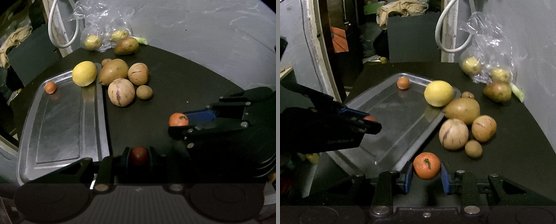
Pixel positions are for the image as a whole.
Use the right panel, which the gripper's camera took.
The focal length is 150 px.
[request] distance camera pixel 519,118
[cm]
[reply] 31.2 cm.
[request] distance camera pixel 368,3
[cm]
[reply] 149.8 cm.
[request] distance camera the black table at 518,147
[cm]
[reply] 25.0 cm.
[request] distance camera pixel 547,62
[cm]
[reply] 25.1 cm.
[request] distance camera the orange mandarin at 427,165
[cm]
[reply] 13.7 cm.
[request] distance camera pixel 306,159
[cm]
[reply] 107.1 cm.
